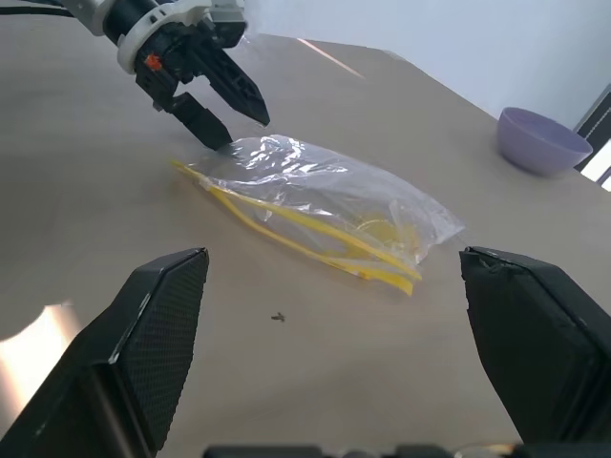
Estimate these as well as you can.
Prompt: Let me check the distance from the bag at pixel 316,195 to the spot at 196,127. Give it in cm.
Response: Roughly 12.2 cm.

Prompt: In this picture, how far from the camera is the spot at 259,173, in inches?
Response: 13.4 in or so.

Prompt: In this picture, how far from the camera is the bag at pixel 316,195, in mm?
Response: The depth is 336 mm.

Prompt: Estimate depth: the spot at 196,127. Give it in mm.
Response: Its depth is about 331 mm.

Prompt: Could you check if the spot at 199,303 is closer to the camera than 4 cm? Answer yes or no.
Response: No

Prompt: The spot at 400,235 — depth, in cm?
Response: Close to 32.2 cm.

